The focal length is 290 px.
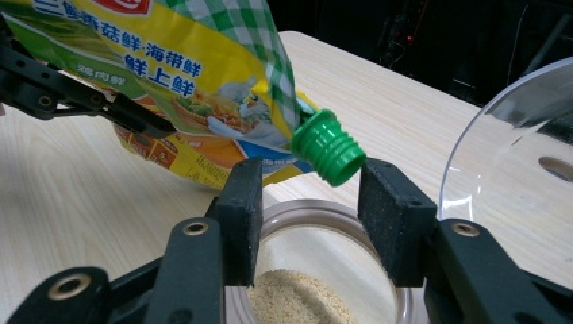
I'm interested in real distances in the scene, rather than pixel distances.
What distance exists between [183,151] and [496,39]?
1.891 m

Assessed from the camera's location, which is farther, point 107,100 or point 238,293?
point 107,100

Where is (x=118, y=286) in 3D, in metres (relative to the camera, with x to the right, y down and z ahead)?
(-0.035, 0.026, 0.061)

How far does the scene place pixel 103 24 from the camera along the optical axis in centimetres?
11.2

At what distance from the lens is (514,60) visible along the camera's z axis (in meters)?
1.472

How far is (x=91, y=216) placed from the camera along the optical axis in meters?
0.229

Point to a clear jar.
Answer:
(318, 284)

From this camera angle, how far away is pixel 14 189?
241mm

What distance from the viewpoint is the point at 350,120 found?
1.270ft

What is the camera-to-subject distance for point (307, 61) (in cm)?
53.1

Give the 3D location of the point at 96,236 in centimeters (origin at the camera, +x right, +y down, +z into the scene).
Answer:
(-14.1, 5.6, 21.6)

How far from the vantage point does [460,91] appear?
1818mm

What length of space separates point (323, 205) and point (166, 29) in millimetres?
99

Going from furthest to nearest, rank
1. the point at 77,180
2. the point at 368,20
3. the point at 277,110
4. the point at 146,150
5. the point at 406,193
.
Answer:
the point at 368,20 > the point at 77,180 > the point at 146,150 > the point at 277,110 > the point at 406,193

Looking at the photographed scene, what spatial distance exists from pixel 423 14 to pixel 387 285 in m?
1.923

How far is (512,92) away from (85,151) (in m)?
0.330

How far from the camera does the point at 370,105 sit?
1.403 ft

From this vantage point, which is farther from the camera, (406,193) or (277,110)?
(277,110)
